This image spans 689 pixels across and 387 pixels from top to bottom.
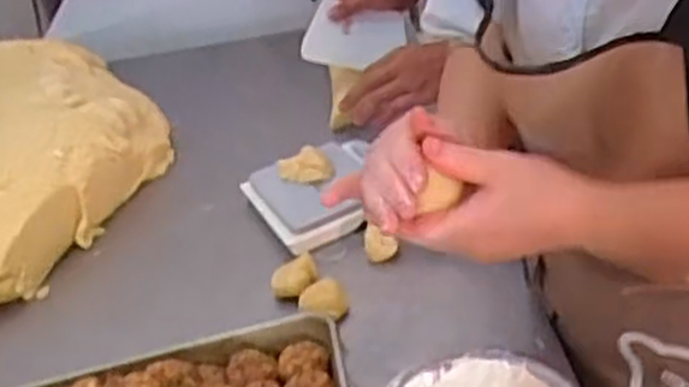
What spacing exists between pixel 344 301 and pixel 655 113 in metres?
0.432

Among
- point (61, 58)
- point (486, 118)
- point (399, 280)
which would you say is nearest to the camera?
point (486, 118)

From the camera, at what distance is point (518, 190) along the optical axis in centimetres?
56.6

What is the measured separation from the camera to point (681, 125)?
0.601 m

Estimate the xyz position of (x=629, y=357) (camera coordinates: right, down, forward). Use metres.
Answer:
(0.245, 0.142, 0.735)

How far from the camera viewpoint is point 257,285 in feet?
3.199

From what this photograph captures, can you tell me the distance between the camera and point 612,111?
618 mm

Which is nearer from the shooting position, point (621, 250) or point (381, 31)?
point (621, 250)

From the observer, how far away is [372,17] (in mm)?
1211

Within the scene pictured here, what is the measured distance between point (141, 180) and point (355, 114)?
299mm

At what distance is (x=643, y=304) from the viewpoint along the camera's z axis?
692mm

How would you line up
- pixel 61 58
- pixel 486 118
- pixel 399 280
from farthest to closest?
1. pixel 61 58
2. pixel 399 280
3. pixel 486 118

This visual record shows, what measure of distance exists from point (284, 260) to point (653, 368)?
1.408 ft

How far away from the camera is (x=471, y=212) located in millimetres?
574

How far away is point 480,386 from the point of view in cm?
78.3

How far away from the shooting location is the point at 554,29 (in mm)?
648

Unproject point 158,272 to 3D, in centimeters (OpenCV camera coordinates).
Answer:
(-20.9, 9.0, 103.9)

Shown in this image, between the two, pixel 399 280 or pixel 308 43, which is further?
pixel 308 43

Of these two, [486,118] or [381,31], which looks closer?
[486,118]

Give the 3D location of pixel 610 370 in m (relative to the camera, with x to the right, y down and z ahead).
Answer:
(0.239, 0.160, 0.768)

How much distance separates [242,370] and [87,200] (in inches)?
14.64

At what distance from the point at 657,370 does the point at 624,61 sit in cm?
29.1

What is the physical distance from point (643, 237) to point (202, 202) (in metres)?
0.667
